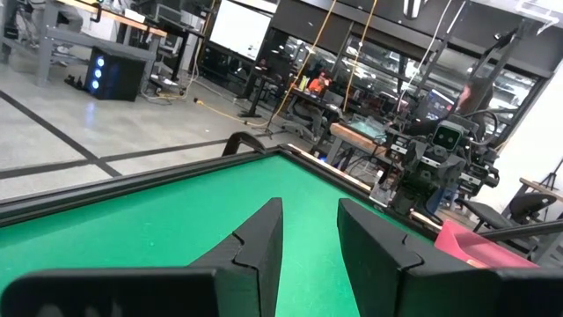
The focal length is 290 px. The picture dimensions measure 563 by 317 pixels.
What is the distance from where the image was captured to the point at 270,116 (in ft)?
16.367

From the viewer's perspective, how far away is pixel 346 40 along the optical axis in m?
4.594

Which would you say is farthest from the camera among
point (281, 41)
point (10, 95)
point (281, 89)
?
point (281, 41)

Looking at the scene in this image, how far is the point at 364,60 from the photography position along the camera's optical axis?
4616 millimetres

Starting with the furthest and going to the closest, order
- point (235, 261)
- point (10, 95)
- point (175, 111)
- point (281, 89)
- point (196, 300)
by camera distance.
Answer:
1. point (281, 89)
2. point (175, 111)
3. point (10, 95)
4. point (235, 261)
5. point (196, 300)

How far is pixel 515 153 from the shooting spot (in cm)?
402.6

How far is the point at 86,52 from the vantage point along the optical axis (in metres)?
2.931

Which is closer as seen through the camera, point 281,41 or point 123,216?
point 123,216

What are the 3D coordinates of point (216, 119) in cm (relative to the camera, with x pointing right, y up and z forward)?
(-91.5, 56.7, 385.8)

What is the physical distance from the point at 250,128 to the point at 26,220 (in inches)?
153.66

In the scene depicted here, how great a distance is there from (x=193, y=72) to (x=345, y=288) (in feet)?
18.445

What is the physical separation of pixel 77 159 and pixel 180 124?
1412mm

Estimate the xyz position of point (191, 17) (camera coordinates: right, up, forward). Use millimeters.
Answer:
(-1207, 1866, 3667)

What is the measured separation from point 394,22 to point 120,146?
14.104 feet

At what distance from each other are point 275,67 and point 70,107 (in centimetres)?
260.5

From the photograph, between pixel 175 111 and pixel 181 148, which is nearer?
pixel 181 148

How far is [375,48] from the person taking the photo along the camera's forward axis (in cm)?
456.4

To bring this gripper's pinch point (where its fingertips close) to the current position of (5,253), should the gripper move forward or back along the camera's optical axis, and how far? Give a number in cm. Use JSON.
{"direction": "forward", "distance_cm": 12.7}

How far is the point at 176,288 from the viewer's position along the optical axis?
0.035 metres

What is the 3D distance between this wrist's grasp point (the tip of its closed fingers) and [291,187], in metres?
0.524

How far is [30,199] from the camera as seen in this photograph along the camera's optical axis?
0.282 meters

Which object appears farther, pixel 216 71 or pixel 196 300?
pixel 216 71

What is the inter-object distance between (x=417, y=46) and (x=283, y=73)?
7.171 ft

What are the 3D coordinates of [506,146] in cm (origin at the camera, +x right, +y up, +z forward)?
(324.1, 21.4, 411.9)

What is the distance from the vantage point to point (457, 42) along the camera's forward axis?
4.309 m

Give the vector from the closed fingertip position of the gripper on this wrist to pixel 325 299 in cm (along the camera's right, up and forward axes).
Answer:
(4.0, -14.9, 23.6)

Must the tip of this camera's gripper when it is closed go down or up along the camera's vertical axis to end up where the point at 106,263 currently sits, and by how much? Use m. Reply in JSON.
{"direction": "down", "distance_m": 0.078}
